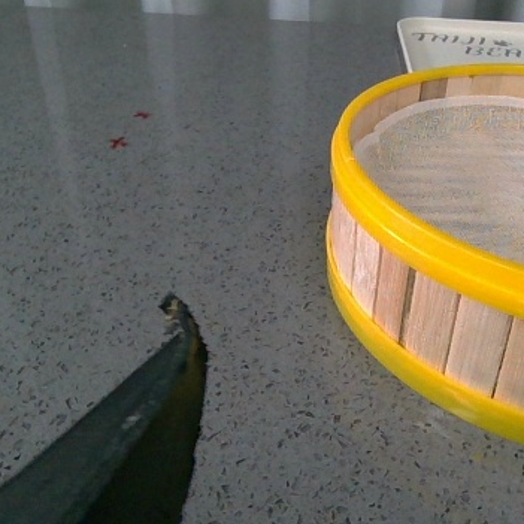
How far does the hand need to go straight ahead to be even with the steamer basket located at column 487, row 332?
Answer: That'd be 72 mm.
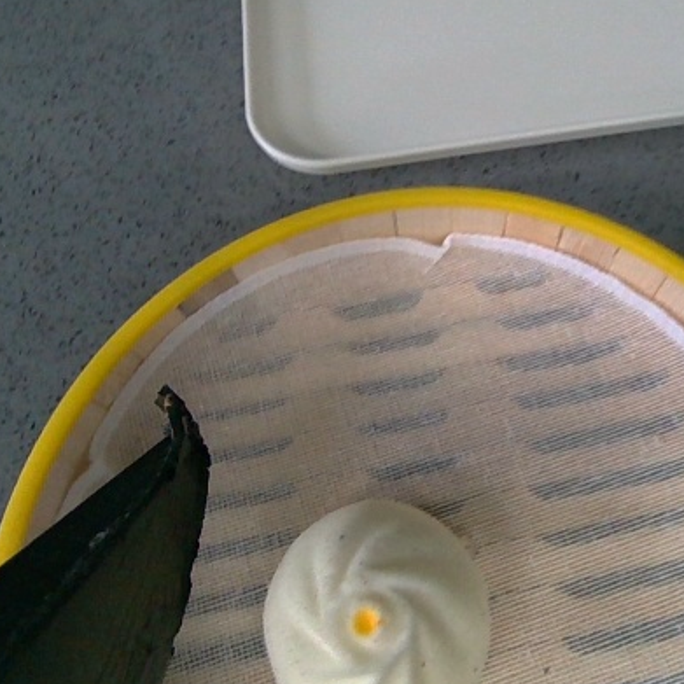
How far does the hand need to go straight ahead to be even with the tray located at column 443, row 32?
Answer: That'd be 271 mm.
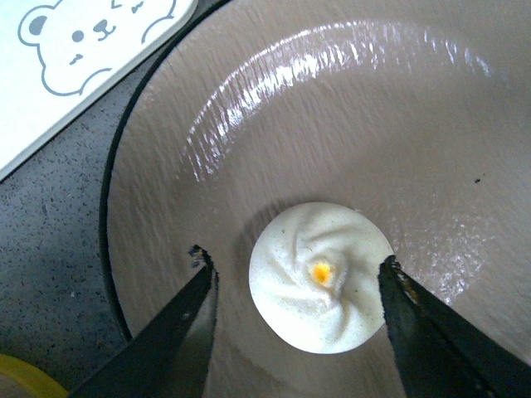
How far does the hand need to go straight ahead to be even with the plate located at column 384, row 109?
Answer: That'd be 80 mm.
